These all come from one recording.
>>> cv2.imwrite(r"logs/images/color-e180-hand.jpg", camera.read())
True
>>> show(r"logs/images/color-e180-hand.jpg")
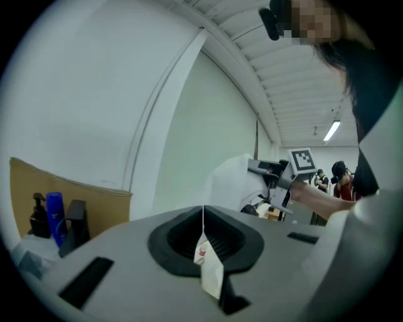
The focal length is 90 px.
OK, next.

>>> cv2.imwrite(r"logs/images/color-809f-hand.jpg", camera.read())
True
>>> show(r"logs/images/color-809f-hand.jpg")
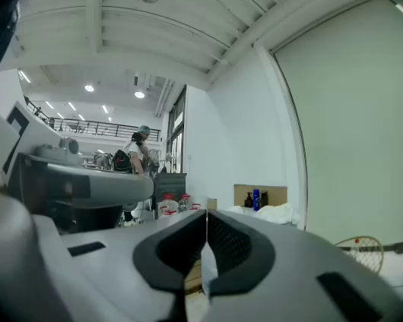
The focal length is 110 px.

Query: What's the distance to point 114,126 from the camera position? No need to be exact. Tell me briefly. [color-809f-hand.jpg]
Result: 5397 millimeters, roughly.
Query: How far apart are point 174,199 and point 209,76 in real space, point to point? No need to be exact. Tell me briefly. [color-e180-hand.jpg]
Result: approx 1206 millimeters
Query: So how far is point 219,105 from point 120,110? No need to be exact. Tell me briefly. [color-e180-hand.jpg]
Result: I get 879 millimeters.
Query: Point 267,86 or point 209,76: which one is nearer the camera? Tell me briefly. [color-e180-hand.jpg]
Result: Point 209,76 is closer to the camera.
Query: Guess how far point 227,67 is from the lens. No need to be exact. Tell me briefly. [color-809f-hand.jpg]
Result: Approximately 1370 millimeters.
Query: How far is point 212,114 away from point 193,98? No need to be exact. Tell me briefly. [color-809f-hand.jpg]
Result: My estimate is 1161 millimeters.
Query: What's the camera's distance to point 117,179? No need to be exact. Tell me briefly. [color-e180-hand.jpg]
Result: It's about 275 millimeters away.
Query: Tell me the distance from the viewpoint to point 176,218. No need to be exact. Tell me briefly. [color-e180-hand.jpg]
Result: Roughly 76 millimeters.
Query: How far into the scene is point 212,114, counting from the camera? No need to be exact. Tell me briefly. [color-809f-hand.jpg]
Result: I'd estimate 1721 millimeters.
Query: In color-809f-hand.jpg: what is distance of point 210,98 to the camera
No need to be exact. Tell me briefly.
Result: The camera is 1817 millimeters from point 210,98.
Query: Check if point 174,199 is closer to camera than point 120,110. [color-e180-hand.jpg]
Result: nope
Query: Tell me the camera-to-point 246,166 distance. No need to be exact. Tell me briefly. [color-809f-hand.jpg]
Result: Looks like 1130 millimeters.
